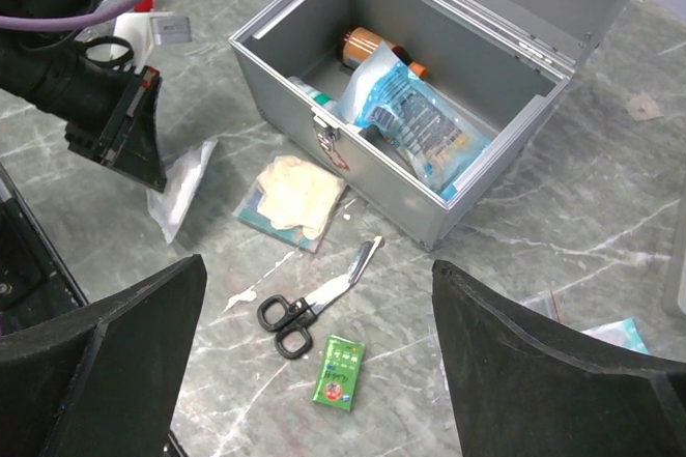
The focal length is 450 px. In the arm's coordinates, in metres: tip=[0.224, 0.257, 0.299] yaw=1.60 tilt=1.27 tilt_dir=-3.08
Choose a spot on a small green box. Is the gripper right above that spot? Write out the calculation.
Small green box: pixel (344, 350)
Where the gripper would land: (358, 352)
Offset right in the picture ~ -0.013 m
Offset up in the picture ~ 0.001 m
Picture right, in the arm's axes = (cos(yaw), sin(yaw)) = (cos(1.60), sin(1.60)) = (-0.029, 1.000)
Picture up, in the arm's axes = (-sin(yaw), cos(yaw)) = (-1.000, -0.029)
Move = offset right * picture right + offset up * picture up = -0.013 * (-0.029, 1.000) + 0.001 * (-1.000, -0.029) = (-0.001, -0.013) m
New position = tip + move = (0.224, 0.257) + (-0.001, -0.013) = (0.223, 0.244) m
Distance to move = sqrt((-0.001)**2 + (-0.013)**2) = 0.013 m
Lined up (within 0.02 m)? 0.013 < 0.02, so yes
